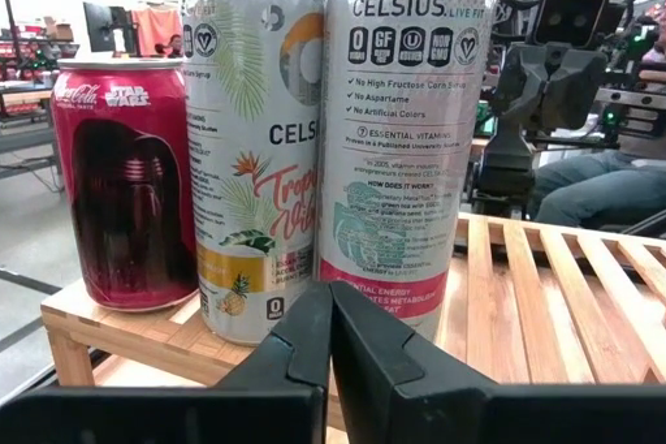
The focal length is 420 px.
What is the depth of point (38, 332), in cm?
182.6
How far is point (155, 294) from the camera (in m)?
0.212
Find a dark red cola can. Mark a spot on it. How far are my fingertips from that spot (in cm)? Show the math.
Where the fingertips would meet: at (332, 301), depth ≈ 11.0 cm
Dark red cola can: at (128, 185), depth ≈ 18.9 cm
Forward = object depth - fingertip depth = 18.9 - 11.0 = 7.9 cm
Right of the fingertips ≈ -8.4 cm
Down from the fingertips ≈ -3.8 cm
Total distance = √(forward² + right² + down²) = √(7.9² + (-8.4)² + (-3.8)²) = 12.1 cm
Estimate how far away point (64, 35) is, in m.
4.093
